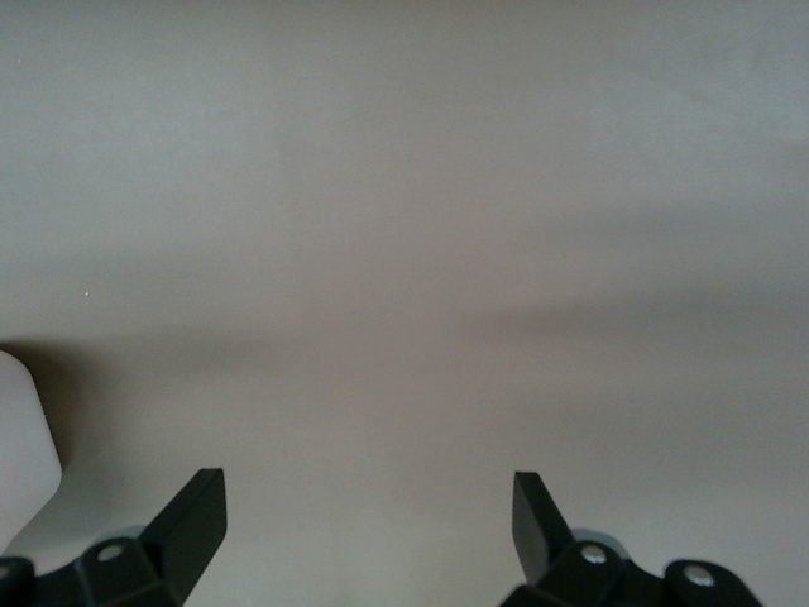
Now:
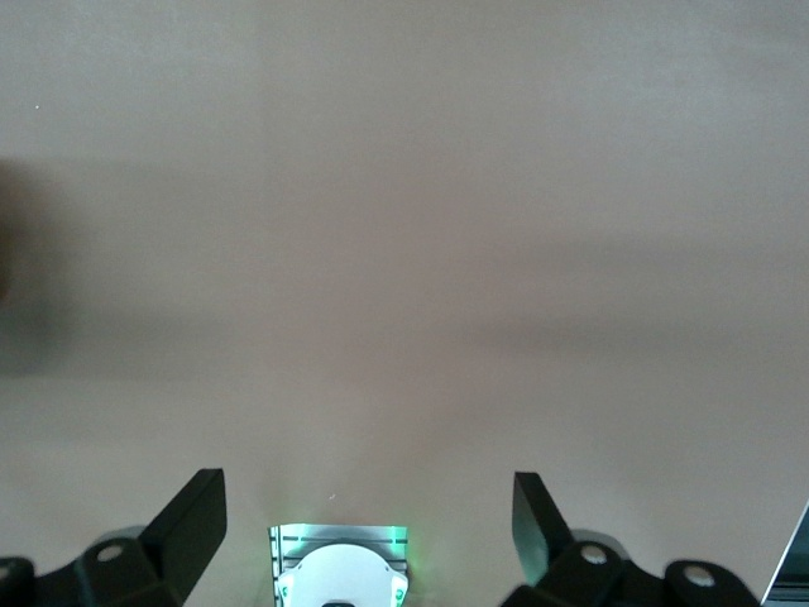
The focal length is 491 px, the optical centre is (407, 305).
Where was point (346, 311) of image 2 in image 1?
[400, 452]
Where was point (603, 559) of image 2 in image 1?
on the gripper
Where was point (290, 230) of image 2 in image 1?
[334, 381]
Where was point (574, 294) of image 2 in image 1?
[641, 413]
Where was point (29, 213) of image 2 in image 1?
[86, 388]
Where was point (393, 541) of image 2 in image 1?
out of view
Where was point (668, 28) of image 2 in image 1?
[710, 139]
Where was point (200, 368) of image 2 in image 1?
[258, 518]
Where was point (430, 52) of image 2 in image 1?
[459, 196]
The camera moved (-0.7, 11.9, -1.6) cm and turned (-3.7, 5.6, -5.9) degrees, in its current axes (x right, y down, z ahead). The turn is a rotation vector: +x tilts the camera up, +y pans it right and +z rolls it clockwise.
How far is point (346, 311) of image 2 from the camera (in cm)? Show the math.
In image 1: (400, 452)
Lens distortion: small
Without the rotation = (400, 452) rotated by (3.7, -5.6, 5.9) degrees = (339, 415)
Disparity in y = 415 - 311 = 104 px
Pixels from centre = 415 - 305 = 110 px
Depth = (focal length × move down - pixels from centre × move ahead) / disparity = (491 × 11.9 - 110 × (-1.6)) / 104 = (5842.9 - (-176)) / 104 = 6018.9 / 104 = 57.9 cm
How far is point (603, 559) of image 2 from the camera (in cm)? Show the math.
In image 1: it moves with the camera, so can't triangulate
Depth by eye ≈ 10.2 cm
